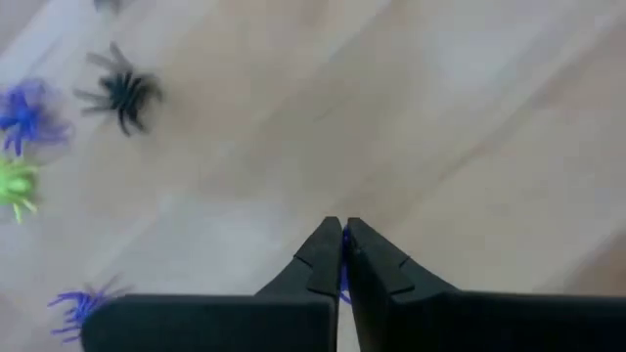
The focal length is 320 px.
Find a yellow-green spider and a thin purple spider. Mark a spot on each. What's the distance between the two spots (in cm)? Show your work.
Yellow-green spider: pixel (18, 171), depth ≈ 13.3 cm
Thin purple spider: pixel (29, 125), depth ≈ 12.7 cm
Gap across the image ≈ 2.1 cm
Depth gap = 13.3 − 12.7 = 0.6 cm
Straight-line distance = √(gap across the image² + depth gap²) = √(2.1² + 0.6²) = 2.2 cm
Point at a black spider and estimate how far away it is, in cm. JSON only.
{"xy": [131, 88], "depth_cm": 12.4}
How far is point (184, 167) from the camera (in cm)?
13.1
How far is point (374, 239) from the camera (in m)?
0.086
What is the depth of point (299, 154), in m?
0.129
